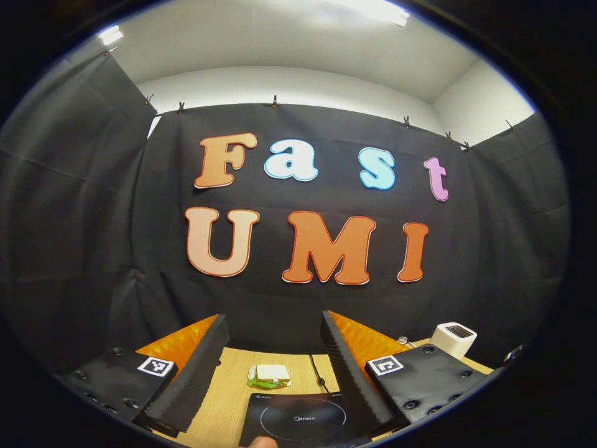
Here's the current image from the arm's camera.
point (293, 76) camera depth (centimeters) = 135.1
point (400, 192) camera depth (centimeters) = 80.1
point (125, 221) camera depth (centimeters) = 61.8
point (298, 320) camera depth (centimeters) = 71.1
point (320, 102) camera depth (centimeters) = 121.2
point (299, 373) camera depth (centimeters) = 51.1
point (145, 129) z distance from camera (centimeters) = 75.9
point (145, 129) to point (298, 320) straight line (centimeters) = 136.4
